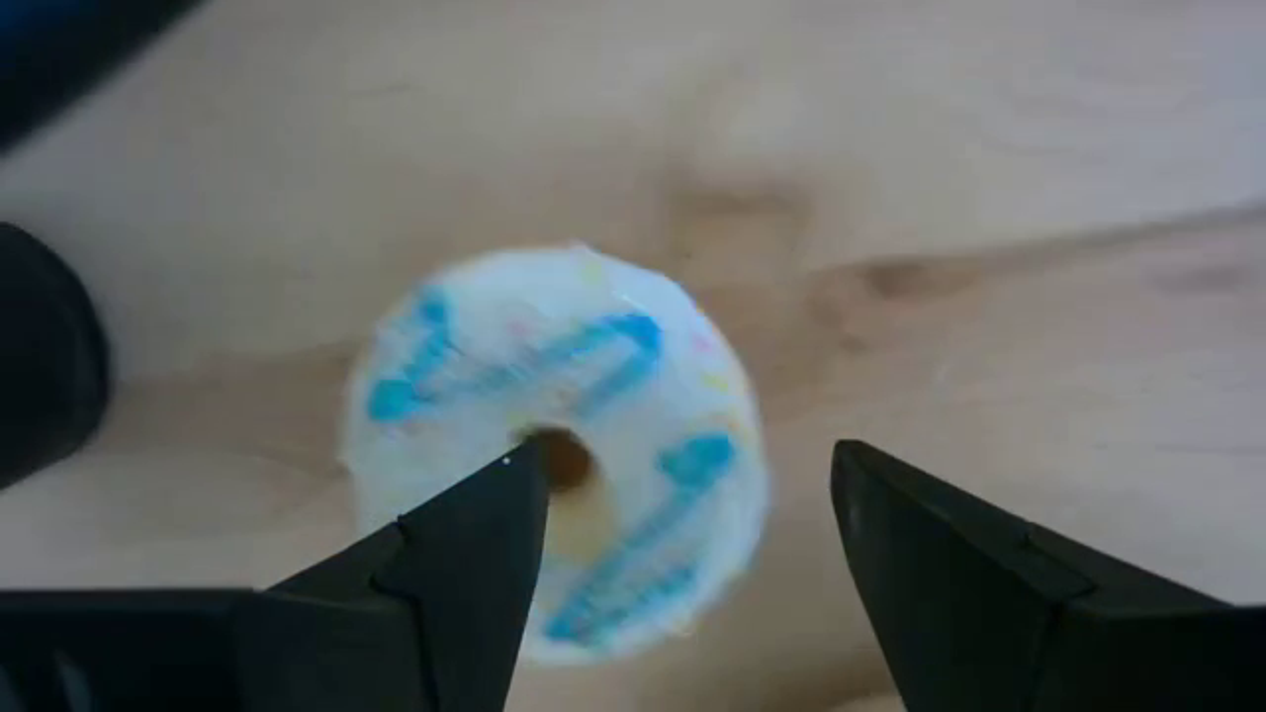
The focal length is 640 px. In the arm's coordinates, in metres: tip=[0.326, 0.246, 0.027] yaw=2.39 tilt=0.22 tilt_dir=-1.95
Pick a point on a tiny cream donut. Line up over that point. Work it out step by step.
Tiny cream donut: at (550, 343)
Spot straight below the gripper: (696, 472)
Error right in the image: about -0.024 m
Error up in the image: about 0.023 m
Image right, in the arm's axes = (cos(yaw), sin(yaw)) = (cos(2.39), sin(2.39)) = (-0.731, 0.683)
Image up, in the arm's axes = (-sin(yaw), cos(yaw)) = (-0.683, -0.731)
Move = error right * image right + error up * image up = -0.024 * (-0.731, 0.683) + 0.023 * (-0.683, -0.731) = (0.002, -0.033) m
New position = tip + move = (0.326, 0.246) + (0.002, -0.033) = (0.328, 0.213) m
Distance to move = sqrt(0.002^2 + (-0.033)^2) = 0.033 m
Already lined up (within 0.02 m)? 0.033 >= 0.02, so no
